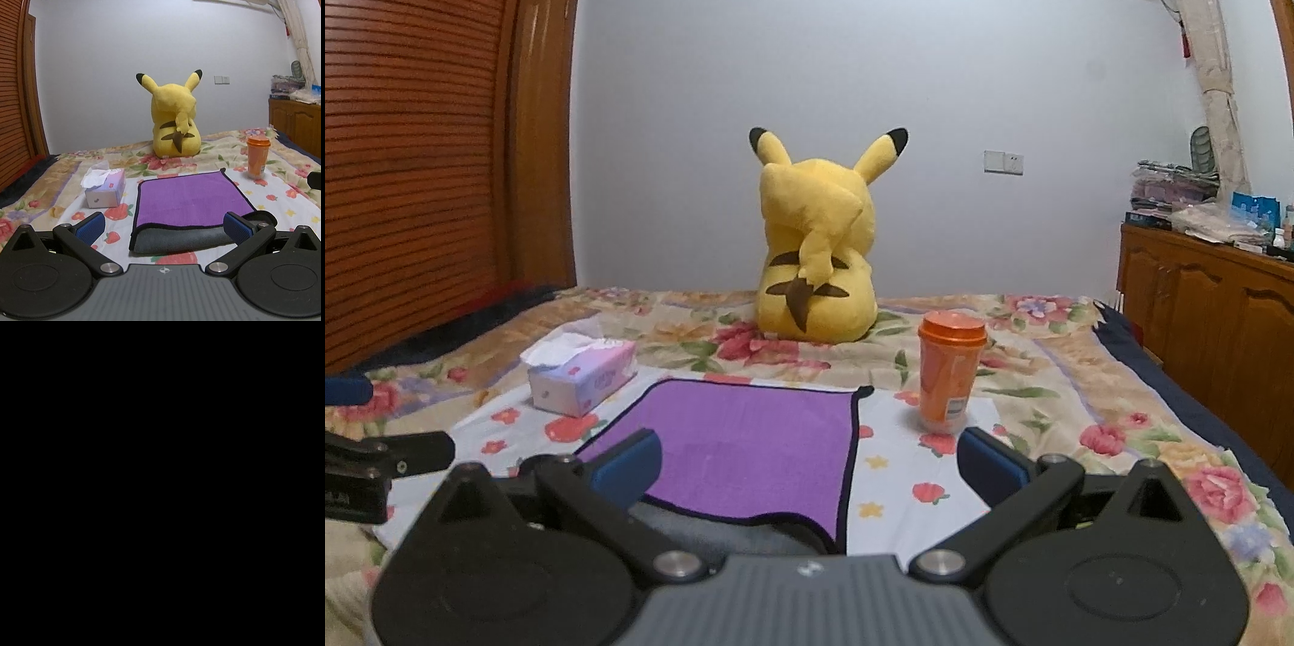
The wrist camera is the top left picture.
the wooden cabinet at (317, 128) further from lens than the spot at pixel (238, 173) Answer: yep
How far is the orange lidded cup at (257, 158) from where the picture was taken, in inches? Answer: approx. 20.7 in
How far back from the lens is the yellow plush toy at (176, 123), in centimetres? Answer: approx. 80.9 cm
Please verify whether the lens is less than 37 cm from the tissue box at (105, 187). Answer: nope
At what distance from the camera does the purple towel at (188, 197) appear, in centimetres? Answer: approx. 48.9 cm
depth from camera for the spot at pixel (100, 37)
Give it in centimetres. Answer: approx. 148.8 cm
